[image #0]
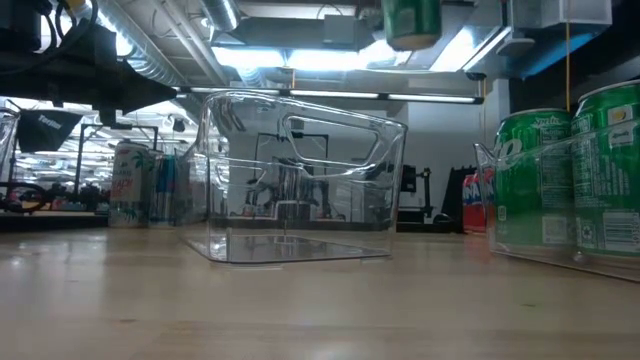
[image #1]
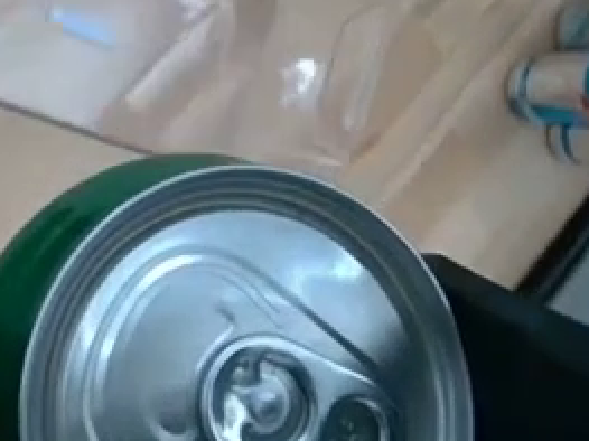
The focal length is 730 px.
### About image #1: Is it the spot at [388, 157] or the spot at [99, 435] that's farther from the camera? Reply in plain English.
For the spot at [388, 157] versus the spot at [99, 435], the deeper object is the spot at [388, 157].

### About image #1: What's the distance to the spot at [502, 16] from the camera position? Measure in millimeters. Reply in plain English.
The spot at [502, 16] appears at a camera distance of 609 millimeters.

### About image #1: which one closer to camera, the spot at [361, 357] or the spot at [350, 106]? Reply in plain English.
In the depth comparison of the spot at [361, 357] and the spot at [350, 106], the closer one is the spot at [361, 357].

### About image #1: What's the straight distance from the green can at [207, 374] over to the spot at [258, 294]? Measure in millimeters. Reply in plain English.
The real-world distance between the green can at [207, 374] and the spot at [258, 294] is approximately 12 millimeters.

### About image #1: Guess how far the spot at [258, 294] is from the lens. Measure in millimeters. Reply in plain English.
Measured from the camera, the spot at [258, 294] is 92 millimeters away.

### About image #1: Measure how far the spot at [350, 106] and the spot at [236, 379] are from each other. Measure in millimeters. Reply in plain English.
The estimated distance from the spot at [236, 379] to the spot at [350, 106] is 460 millimeters.

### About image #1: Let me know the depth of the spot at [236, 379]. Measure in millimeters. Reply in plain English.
The distance from the camera to the spot at [236, 379] is 88 millimeters.

